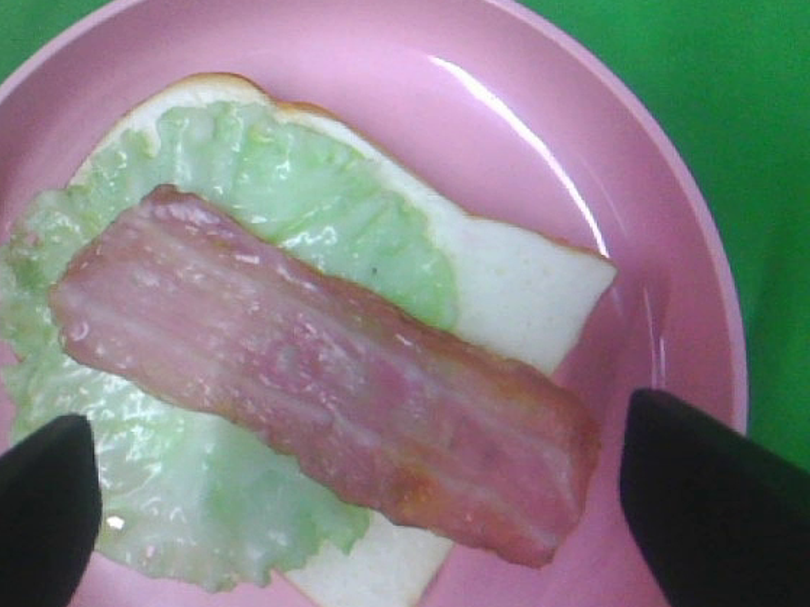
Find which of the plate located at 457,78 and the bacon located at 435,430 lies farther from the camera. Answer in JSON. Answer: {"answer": "plate"}
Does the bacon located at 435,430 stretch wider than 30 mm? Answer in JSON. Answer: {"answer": true}
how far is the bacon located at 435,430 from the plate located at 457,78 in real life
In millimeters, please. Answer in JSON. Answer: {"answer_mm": 97}
